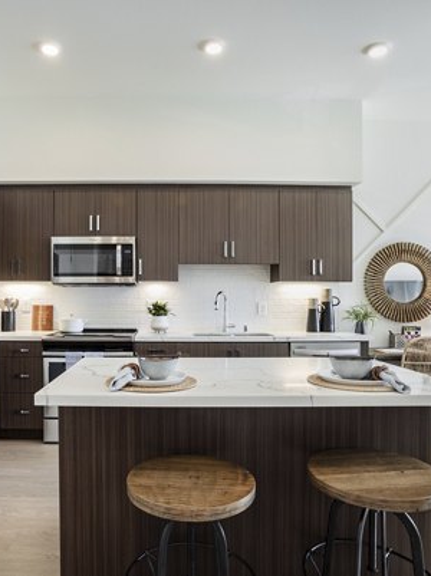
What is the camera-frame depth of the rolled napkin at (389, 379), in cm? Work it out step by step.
Edges: (370, 370), (410, 389)
Physical size across the view ≈ 15.4 cm
Size in pixels = √((410 - 370)² + (389 - 370)²) = 44 px
Focal length ≈ 460 px
Depth = focal length × physical size / size in pixels = 460 × 15.4 / 44 = 161.0 cm
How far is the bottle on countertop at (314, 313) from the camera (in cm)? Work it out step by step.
Edges: (313, 297), (313, 332)
Physical size across the view ≈ 33.7 cm
Size in pixels = 332 - 297 = 35 px
Depth = focal length × physical size / size in pixels = 460 × 33.7 / 35 = 442.9 cm
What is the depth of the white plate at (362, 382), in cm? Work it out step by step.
Edges: (317, 372), (384, 384)
Physical size across the view ≈ 25.0 cm
Size in pixels = √((384 - 317)² + (384 - 372)²) = 68 px
Depth = focal length × physical size / size in pixels = 460 × 25.0 / 68 = 169.1 cm
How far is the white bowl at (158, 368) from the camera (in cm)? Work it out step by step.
Edges: (138, 363), (178, 363)
Physical size across the view ≈ 14.7 cm
Size in pixels = 178 - 138 = 40 px
Depth = focal length × physical size / size in pixels = 460 × 14.7 / 40 = 169.1 cm
